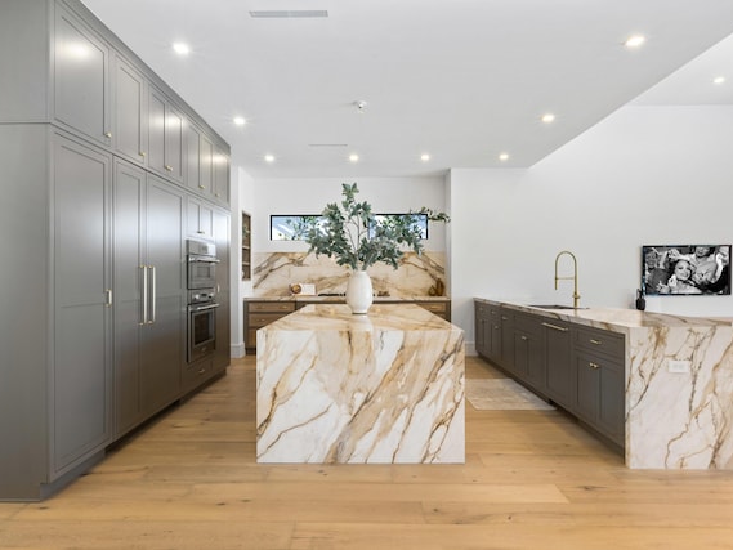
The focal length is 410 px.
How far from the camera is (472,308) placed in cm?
576

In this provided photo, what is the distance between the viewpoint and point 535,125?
13.8 feet

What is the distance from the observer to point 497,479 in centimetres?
231

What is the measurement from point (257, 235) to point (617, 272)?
5.23m

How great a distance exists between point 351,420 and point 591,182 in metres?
5.12

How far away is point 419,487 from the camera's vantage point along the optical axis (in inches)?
87.1

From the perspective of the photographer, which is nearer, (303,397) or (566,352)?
(303,397)

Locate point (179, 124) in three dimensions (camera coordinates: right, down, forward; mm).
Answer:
(-1606, -1294, 3487)

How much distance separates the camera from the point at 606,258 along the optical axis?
5.74 meters

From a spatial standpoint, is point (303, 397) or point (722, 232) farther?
point (722, 232)

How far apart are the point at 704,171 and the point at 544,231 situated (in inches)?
89.9

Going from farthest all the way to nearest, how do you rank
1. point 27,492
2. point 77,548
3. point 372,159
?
point 372,159 → point 27,492 → point 77,548

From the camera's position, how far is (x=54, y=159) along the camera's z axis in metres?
2.05

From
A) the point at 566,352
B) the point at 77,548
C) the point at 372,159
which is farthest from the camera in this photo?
the point at 372,159

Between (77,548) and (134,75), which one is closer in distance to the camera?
(77,548)

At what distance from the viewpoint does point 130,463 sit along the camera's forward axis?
2.50m

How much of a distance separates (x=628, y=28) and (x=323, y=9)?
1.86 metres

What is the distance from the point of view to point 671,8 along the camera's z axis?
236cm

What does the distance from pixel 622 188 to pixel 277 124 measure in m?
4.76

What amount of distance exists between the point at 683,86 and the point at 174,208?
19.8 ft

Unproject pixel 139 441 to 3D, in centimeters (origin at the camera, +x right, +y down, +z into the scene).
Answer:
(-158, 116, 283)

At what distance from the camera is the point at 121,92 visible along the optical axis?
2653 mm

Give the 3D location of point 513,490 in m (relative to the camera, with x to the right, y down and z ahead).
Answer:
(0.78, 1.15, 2.21)
